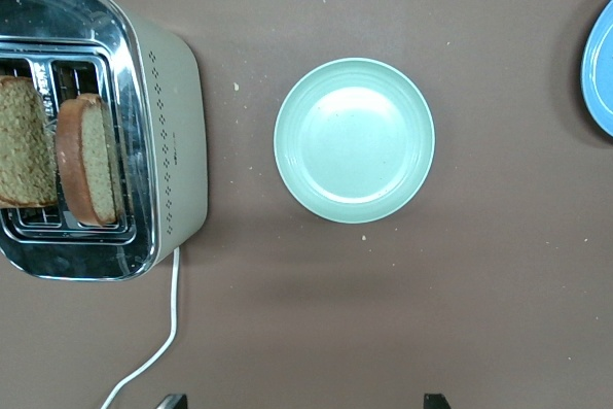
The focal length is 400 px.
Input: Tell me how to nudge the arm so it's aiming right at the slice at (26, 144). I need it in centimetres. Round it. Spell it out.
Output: Twenty-five centimetres left / fourteen centimetres up.
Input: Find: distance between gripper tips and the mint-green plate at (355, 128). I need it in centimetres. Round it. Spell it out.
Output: Forty centimetres.
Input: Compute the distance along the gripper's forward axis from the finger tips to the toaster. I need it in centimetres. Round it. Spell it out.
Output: Seventeen centimetres.
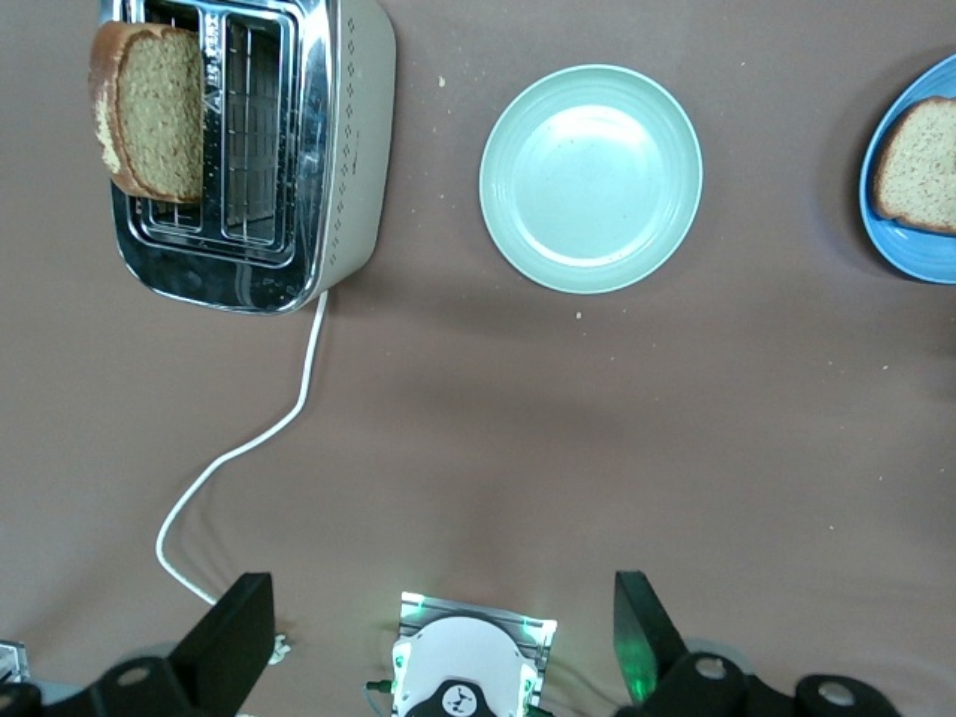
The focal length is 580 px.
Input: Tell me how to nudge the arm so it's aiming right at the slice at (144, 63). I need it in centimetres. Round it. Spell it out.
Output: Nineteen centimetres left / twenty-two centimetres up.
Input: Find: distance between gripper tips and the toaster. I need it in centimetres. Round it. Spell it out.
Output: Thirty-three centimetres.
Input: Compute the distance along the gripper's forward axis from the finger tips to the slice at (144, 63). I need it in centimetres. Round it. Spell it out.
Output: Twenty centimetres.
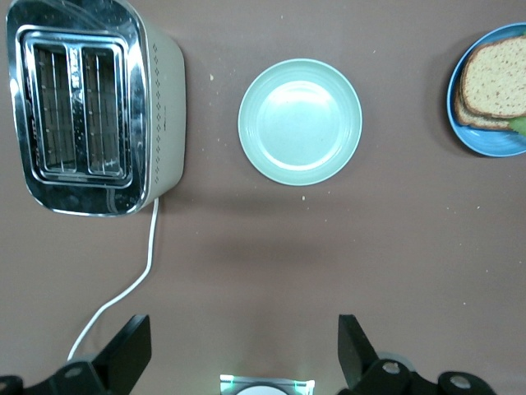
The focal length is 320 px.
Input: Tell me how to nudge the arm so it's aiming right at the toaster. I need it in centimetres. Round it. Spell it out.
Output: Nineteen centimetres left / nineteen centimetres up.
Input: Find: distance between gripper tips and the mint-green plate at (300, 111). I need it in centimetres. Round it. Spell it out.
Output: Forty-two centimetres.
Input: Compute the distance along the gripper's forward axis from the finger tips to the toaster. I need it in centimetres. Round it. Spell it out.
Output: Twenty-two centimetres.
